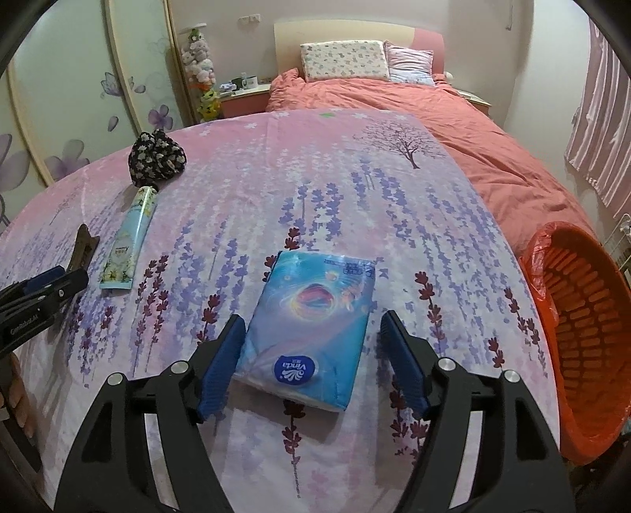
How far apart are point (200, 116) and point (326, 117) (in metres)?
2.058

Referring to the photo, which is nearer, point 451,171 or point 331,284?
point 331,284

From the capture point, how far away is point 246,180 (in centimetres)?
20.8

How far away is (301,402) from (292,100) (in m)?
1.367

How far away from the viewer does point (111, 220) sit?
0.640 ft

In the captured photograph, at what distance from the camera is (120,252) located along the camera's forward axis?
5.78 inches

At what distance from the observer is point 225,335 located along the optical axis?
0.298 feet

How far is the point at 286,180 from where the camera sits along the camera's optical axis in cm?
20.3

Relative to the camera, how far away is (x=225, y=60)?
1.458 meters

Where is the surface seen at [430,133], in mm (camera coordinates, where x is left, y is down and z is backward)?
(-153, -165, -270)

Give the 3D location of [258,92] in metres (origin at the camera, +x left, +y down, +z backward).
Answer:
(0.426, -1.215, -1.474)

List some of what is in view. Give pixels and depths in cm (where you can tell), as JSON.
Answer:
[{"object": "coral duvet", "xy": [454, 115], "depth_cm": 106.1}, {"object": "blue tissue pack", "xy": [316, 300], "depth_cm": 10.7}, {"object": "orange basket", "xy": [584, 336]}]

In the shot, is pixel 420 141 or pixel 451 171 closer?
pixel 451 171

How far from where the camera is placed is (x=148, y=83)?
1069 mm

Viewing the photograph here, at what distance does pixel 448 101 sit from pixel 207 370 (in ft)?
6.053

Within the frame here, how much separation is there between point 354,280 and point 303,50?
78.63 inches

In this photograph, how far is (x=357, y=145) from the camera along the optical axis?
24.2 centimetres

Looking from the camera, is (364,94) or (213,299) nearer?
(213,299)
